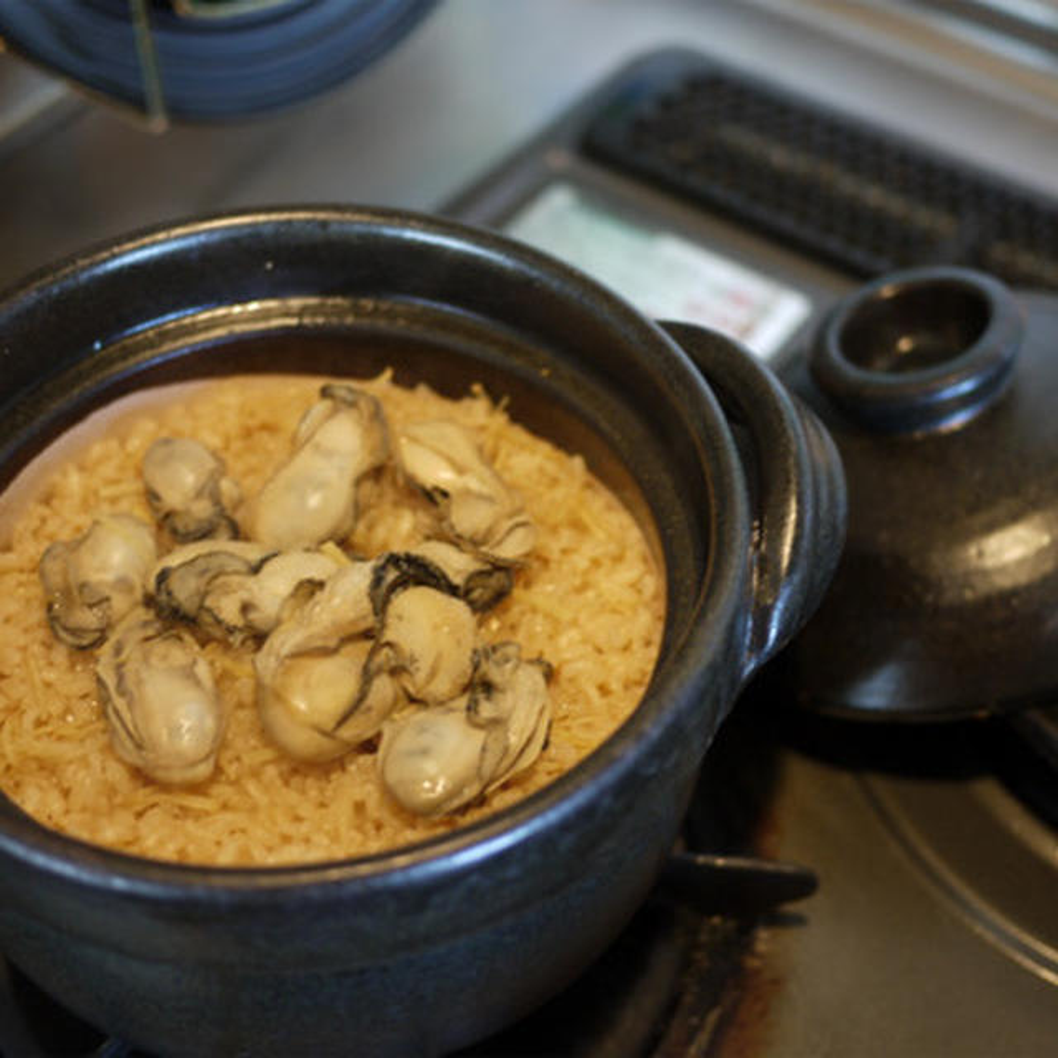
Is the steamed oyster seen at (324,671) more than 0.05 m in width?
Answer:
No.
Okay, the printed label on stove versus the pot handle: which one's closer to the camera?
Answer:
The pot handle.
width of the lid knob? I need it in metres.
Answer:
0.062 m.
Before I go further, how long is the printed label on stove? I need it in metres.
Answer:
0.110 m.
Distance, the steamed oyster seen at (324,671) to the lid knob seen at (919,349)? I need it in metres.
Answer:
0.226 m.
